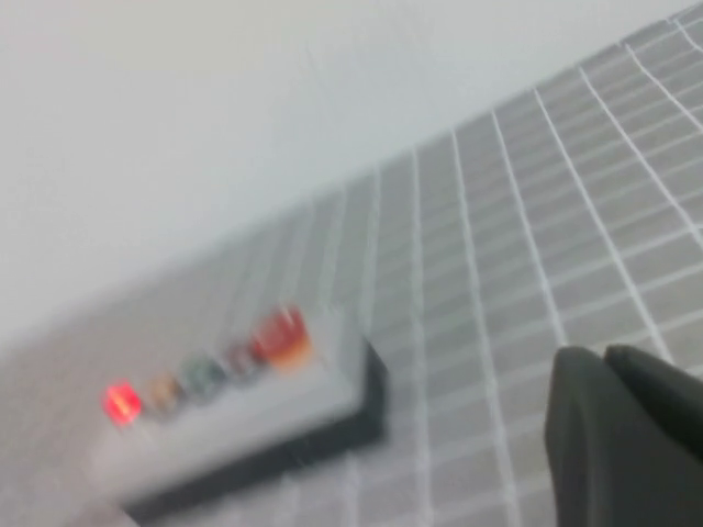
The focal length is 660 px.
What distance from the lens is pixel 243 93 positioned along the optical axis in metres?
0.75

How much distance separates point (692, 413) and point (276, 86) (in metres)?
0.71

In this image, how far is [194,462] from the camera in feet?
1.38

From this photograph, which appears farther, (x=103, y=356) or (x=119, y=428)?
(x=103, y=356)

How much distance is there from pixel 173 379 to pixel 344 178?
41.7 cm

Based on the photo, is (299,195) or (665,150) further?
(299,195)

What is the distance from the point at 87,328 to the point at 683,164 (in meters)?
0.72

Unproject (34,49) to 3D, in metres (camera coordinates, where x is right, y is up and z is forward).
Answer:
(-0.340, 0.244, 0.738)

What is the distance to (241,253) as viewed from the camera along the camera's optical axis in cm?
80.6

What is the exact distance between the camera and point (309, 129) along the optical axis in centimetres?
77.0

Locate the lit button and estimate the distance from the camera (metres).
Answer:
(122,403), 0.451 metres

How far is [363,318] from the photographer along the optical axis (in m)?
0.54

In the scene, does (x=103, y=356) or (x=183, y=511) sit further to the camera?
(x=103, y=356)

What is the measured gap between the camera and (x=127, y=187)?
0.82m

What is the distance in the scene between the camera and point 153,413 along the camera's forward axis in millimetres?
439

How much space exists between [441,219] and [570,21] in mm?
277

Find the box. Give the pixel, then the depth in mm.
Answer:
(254, 429), 404 mm

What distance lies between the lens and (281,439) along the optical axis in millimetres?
408

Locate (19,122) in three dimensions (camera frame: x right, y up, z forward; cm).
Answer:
(-37.8, 17.4, 78.3)
